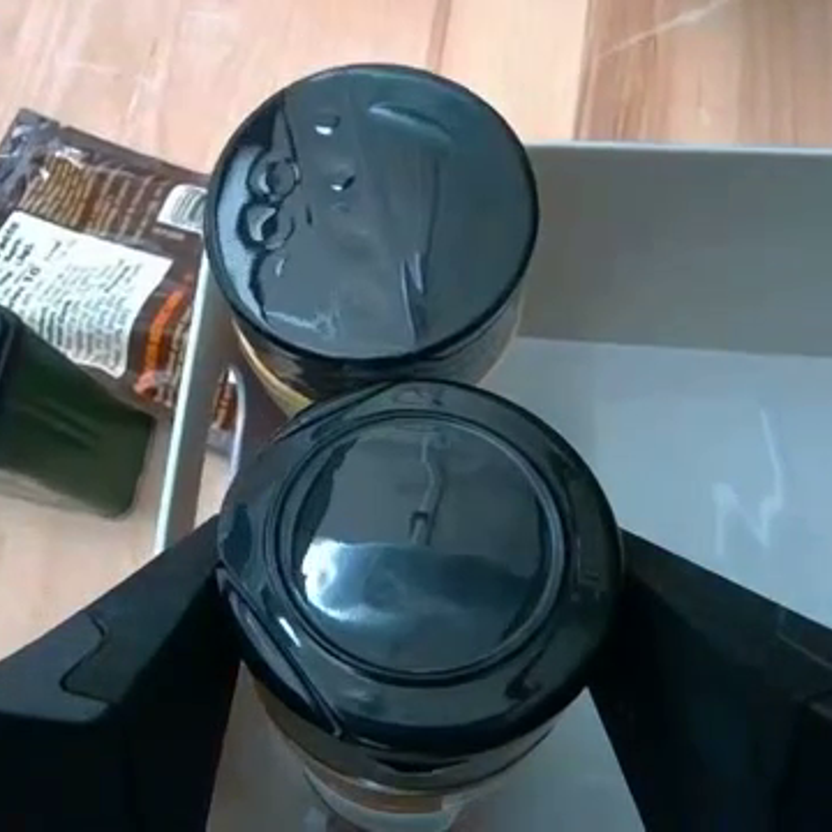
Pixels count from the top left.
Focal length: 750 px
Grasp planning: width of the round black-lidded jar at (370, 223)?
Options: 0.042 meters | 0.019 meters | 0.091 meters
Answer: 0.042 meters
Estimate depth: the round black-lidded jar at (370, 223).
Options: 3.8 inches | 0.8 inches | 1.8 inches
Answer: 3.8 inches
